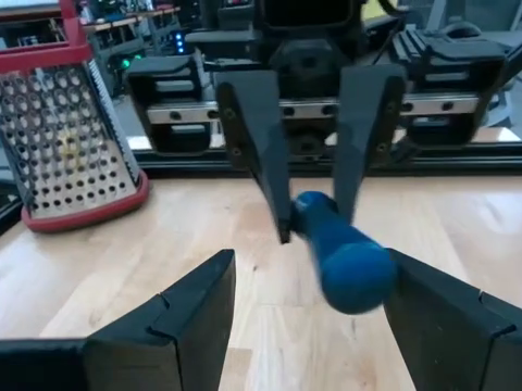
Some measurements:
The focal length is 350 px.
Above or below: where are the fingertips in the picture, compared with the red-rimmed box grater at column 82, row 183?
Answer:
The fingertips appear below the red-rimmed box grater at column 82, row 183 in the picture.
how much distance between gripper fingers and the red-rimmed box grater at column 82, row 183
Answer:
15.4 inches in a straight line.
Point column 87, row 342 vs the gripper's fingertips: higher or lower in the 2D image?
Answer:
Point column 87, row 342 is lower in the 2D image.
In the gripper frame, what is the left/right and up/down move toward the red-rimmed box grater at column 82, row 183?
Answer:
Shift 9.4 inches left and 2.7 inches down.
